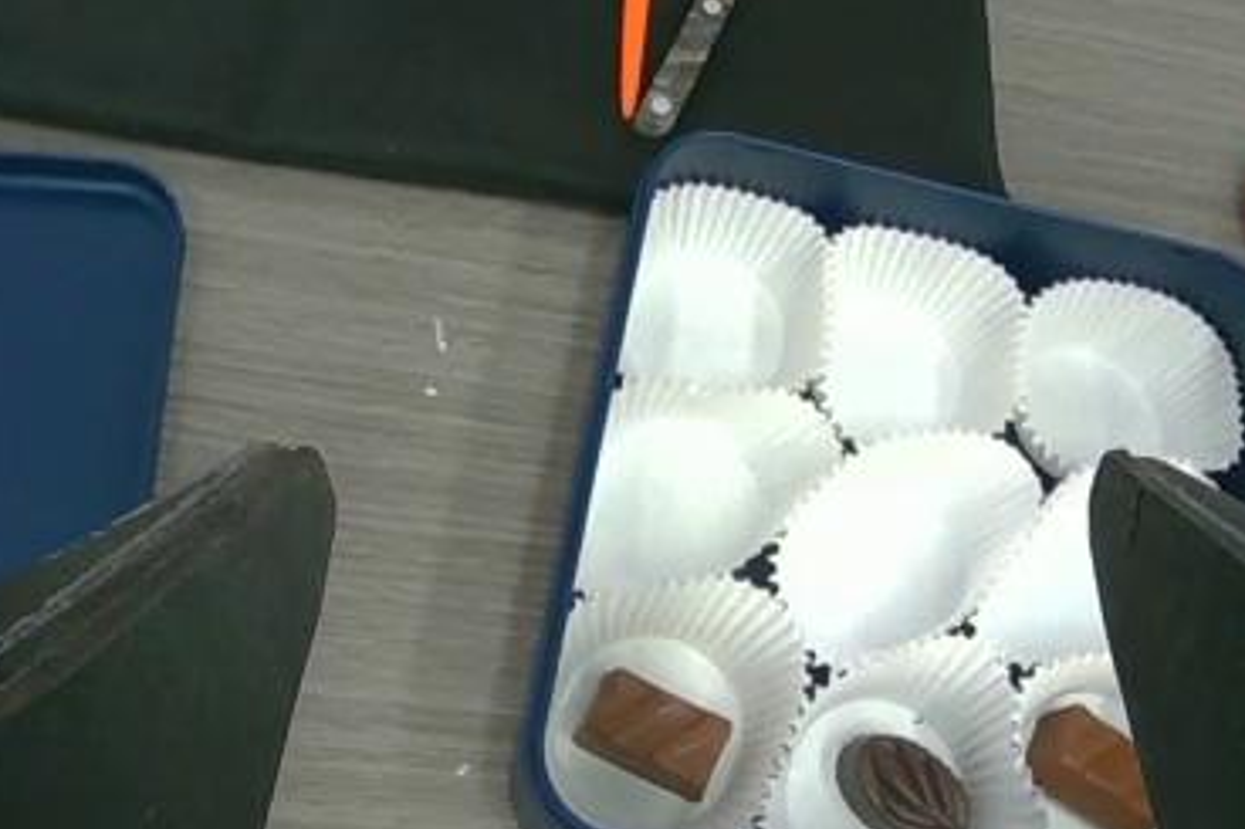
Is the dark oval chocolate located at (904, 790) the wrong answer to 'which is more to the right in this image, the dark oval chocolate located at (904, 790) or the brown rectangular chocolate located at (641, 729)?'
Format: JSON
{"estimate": "no"}

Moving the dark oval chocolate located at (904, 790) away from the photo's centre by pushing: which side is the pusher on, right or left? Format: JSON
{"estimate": "left"}

